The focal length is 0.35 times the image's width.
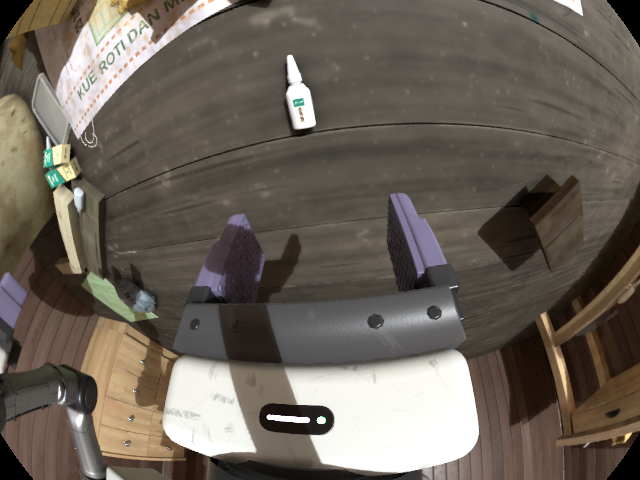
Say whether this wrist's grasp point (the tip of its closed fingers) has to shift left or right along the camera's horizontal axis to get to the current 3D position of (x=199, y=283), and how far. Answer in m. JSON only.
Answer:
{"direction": "left", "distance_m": 0.053}

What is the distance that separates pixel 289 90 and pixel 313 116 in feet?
0.14

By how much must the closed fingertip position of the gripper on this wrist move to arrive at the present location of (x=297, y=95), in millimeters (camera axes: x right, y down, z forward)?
(-26, -160, 92)

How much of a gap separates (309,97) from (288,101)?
0.03 metres

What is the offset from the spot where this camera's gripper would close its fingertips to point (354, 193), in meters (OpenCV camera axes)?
(0.054, -0.066, 0.212)

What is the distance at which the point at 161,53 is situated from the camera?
171mm

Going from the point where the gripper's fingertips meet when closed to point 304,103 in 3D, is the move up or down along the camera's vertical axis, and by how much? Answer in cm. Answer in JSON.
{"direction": "up", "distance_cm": 15.3}

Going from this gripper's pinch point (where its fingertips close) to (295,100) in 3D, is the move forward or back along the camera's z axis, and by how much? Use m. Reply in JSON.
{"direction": "forward", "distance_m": 0.096}

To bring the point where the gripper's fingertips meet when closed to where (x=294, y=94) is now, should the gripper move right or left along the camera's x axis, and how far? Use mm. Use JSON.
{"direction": "left", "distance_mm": 29}

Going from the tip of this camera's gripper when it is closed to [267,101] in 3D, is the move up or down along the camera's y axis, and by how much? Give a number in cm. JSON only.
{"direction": "up", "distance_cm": 16.8}

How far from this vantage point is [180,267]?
0.49 meters

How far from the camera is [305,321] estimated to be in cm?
6.4

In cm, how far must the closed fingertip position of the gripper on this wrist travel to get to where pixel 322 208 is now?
23.8

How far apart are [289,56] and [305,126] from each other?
9.1 centimetres

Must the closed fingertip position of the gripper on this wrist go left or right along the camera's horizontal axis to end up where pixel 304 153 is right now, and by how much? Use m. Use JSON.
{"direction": "left", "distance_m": 0.021}

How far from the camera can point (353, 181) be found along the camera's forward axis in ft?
1.07

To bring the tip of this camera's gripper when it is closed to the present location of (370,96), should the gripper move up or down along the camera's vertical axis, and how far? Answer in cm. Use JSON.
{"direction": "up", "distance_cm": 17.2}

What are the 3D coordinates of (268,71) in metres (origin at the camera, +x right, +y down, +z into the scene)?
(-0.062, -0.203, 0.214)

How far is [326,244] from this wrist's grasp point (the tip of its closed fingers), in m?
0.29

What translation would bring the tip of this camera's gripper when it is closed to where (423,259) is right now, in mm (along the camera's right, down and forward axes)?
(40, 14, -52)
